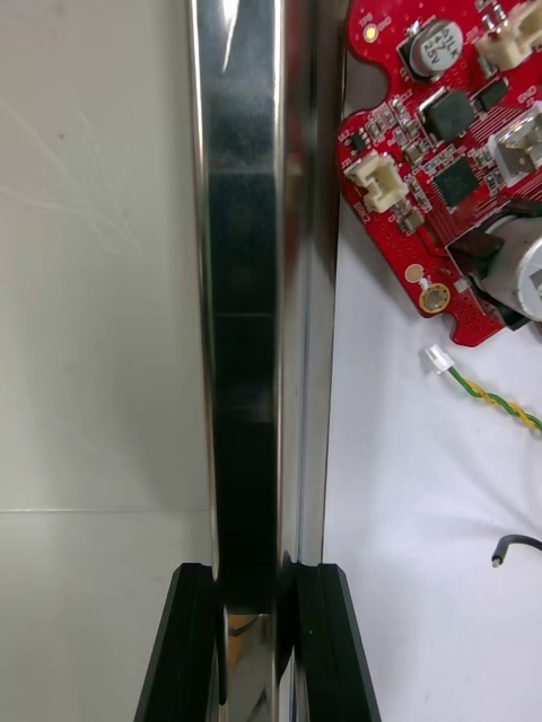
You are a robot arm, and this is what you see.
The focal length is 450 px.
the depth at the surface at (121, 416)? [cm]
10.8
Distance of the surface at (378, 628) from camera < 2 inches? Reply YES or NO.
NO
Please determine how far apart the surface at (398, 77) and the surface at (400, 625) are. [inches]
5.2
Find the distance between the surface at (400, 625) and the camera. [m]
0.124
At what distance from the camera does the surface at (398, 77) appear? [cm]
7.2
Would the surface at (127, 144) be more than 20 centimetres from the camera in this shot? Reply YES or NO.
NO
